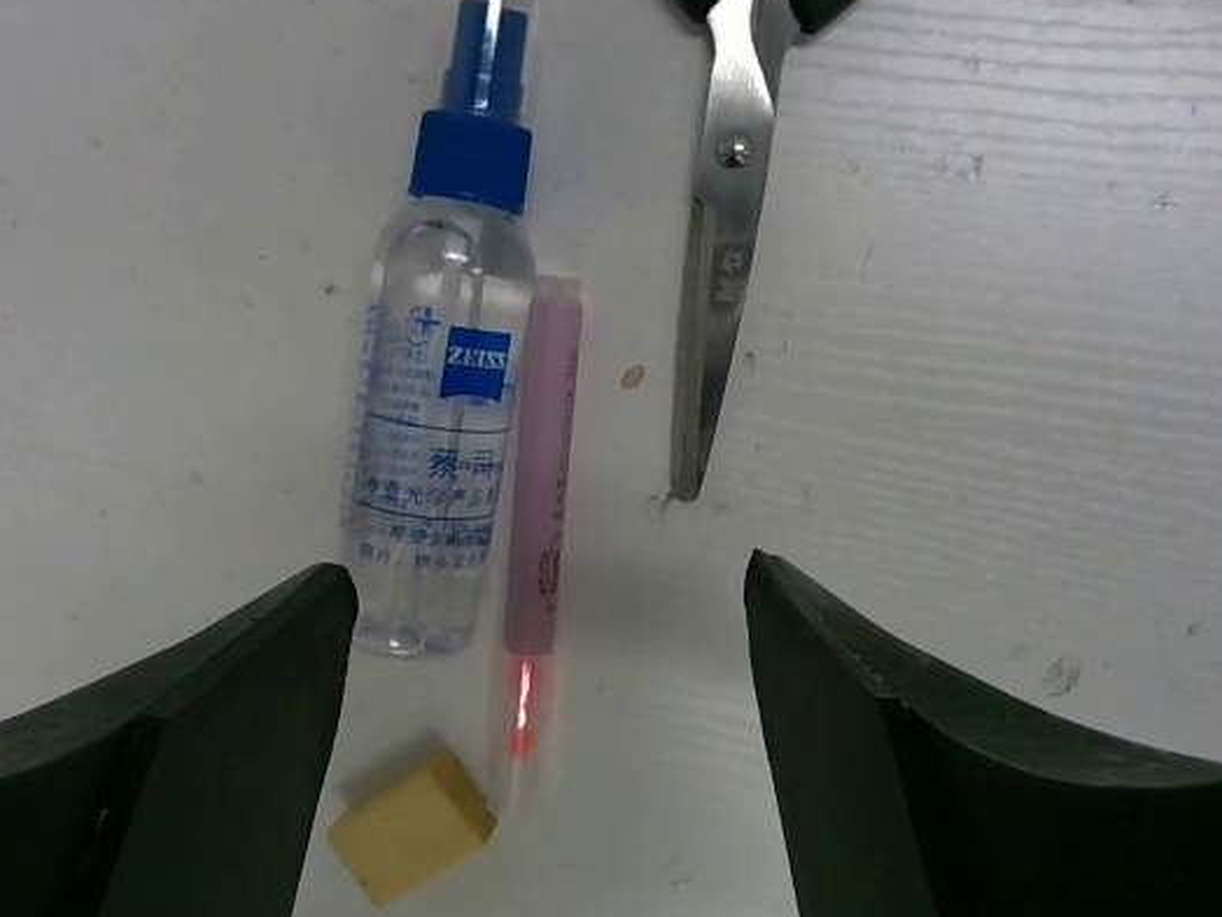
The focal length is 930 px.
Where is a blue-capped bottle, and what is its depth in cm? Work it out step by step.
Position in the image: (453, 264)
Opposite edges: (375, 311), (523, 329)
Size in the image = √((523 - 375)² + (329 - 311)²) = 149 px
Actual size ≈ 2.9 cm
Distance from the camera = focal length · actual size / size in the image = 930 · 2.9 / 149 = 18.1 cm
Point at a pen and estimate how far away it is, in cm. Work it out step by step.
Position in the image: (553, 346)
Opposite edges: (514, 806), (557, 278)
Size in the image = √((557 - 514)² + (806 - 278)²) = 530 px
Actual size ≈ 12.2 cm
Distance from the camera = focal length · actual size / size in the image = 930 · 12.2 / 530 = 21.4 cm
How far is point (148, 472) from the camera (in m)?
0.22
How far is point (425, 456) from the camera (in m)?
0.18
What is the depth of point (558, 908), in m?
0.22
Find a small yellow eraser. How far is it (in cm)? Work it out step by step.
Position in the image: (397, 838)
Opposite edges: (350, 869), (476, 790)
Size in the image = √((476 - 350)² + (869 - 790)²) = 149 px
Actual size ≈ 3.6 cm
Distance from the camera = focal length · actual size / size in the image = 930 · 3.6 / 149 = 22.5 cm
